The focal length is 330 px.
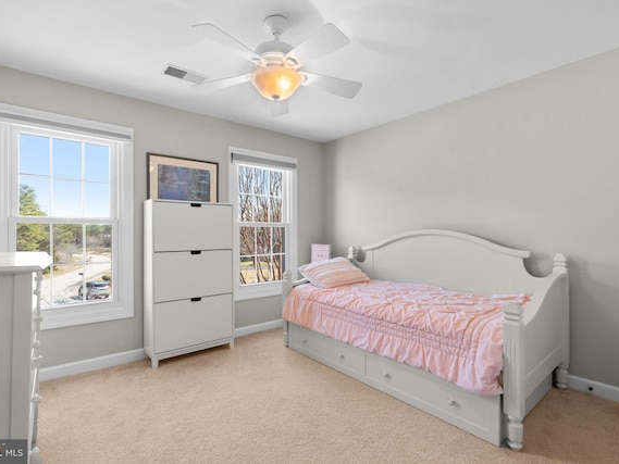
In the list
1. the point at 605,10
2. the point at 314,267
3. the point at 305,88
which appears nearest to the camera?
the point at 605,10

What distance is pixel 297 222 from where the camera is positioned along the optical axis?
4.15m

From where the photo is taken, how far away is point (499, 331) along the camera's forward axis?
72.2 inches

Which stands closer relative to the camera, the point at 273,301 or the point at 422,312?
the point at 422,312

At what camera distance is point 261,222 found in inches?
155

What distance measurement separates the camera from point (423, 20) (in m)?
1.92

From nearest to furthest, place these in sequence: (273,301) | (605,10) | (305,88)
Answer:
(605,10) < (305,88) < (273,301)

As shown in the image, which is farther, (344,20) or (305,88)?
(305,88)

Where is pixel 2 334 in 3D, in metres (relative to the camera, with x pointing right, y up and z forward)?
(-1.06, -0.35, 1.10)

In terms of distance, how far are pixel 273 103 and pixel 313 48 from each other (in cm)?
54

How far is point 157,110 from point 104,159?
2.18 ft

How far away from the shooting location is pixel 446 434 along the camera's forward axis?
189 cm

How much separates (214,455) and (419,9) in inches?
104

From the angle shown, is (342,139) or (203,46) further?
(342,139)

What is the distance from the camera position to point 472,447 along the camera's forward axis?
1.78 meters

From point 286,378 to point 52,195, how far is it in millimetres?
2407

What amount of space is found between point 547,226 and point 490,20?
155 cm

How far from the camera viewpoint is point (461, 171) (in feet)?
10.1

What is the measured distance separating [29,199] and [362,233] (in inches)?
126

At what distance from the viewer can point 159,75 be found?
2523 millimetres

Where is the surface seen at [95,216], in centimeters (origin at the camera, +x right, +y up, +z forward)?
(-187, 13, 281)

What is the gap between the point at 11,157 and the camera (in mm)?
2406

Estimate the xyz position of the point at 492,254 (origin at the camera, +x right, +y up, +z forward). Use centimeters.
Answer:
(152, -19, 278)
